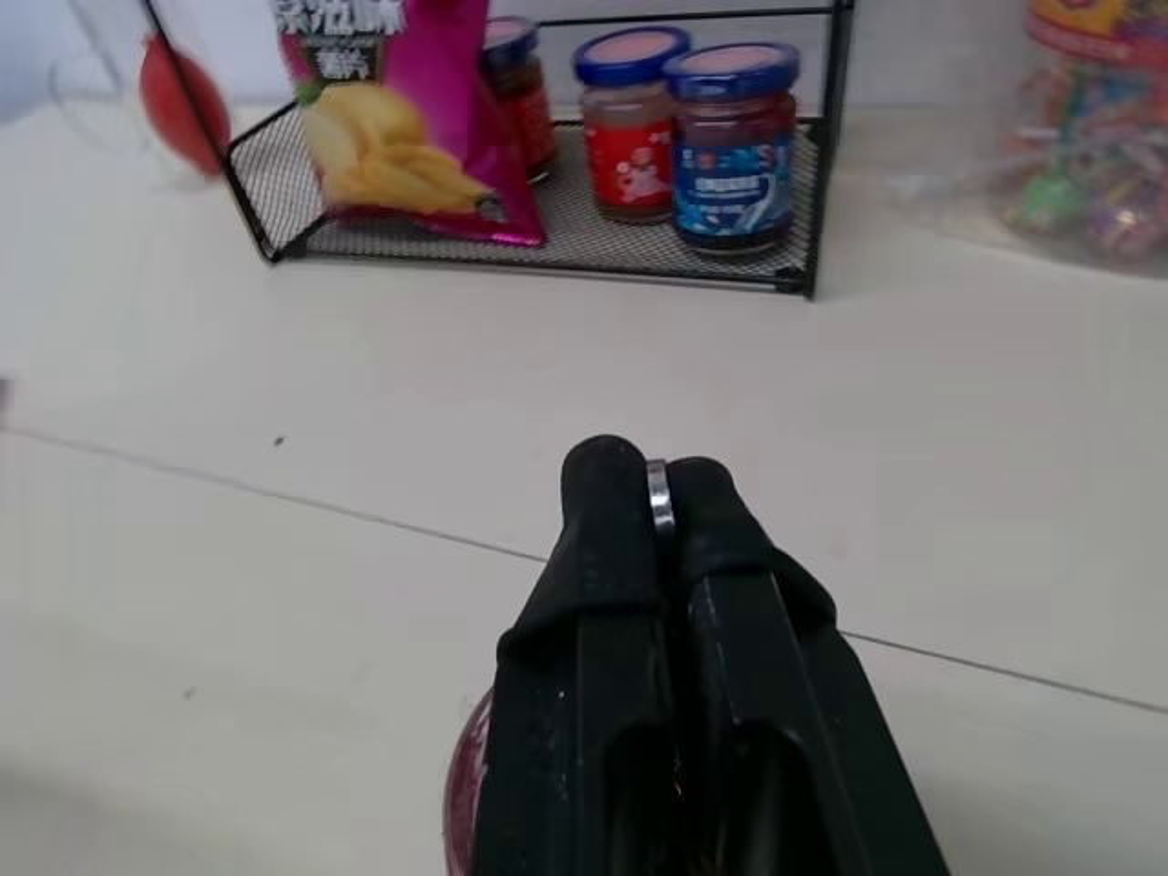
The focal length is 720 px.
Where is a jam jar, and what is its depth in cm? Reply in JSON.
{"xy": [732, 90], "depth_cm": 29.5}
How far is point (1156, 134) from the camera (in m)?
0.27
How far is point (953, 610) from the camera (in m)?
0.20
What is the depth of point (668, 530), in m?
0.08
